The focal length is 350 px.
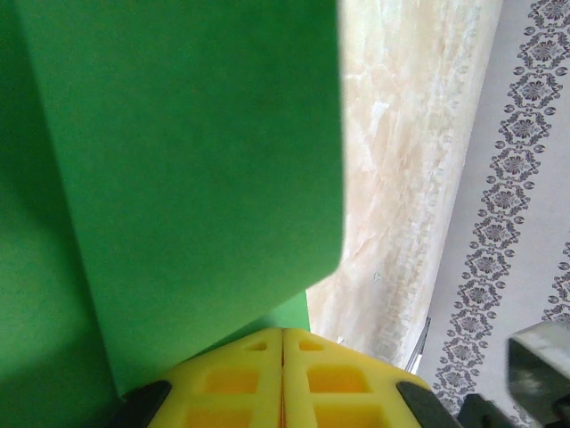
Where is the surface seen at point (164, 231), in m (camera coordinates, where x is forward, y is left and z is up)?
(0.061, 0.020, -0.003)

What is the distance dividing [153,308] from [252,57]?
0.05m

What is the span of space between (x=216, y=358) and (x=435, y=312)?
0.69 m

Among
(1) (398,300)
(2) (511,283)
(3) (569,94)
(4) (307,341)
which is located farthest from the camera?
(2) (511,283)

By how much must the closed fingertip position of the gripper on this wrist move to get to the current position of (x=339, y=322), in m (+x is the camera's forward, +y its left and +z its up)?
(0.071, -0.028, -0.015)

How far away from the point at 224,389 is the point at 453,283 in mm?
671

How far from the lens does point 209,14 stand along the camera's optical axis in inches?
2.27

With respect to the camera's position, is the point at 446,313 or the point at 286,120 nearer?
the point at 286,120

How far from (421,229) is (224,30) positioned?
30.3 cm

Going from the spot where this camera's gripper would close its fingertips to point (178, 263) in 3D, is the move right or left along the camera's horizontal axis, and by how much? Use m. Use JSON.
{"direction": "left", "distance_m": 0.019}

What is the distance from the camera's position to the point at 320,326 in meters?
0.14

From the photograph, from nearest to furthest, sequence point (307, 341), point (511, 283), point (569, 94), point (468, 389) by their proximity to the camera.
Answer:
point (307, 341), point (569, 94), point (511, 283), point (468, 389)

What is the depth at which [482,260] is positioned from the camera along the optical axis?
24.32 inches

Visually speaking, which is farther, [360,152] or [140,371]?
[360,152]

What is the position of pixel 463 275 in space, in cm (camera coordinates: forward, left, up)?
(63.7, -33.7, -10.8)

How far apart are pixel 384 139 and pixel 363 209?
34 millimetres

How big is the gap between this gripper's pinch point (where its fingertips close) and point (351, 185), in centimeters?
6.8

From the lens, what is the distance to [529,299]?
0.59m

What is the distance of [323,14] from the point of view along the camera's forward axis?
8.6 cm

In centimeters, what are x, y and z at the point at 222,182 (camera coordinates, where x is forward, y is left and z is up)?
(6.9, 1.1, 0.7)

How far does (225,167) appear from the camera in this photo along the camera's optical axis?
0.07 meters

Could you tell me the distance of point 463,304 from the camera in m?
0.64

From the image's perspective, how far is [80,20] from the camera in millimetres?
44

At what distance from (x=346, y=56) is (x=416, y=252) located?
261 mm

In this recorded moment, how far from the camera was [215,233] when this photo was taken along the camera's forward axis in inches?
2.78

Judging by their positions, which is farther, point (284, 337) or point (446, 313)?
point (446, 313)

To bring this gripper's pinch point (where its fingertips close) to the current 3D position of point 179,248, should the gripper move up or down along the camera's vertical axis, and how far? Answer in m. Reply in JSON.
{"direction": "up", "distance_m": 0.028}
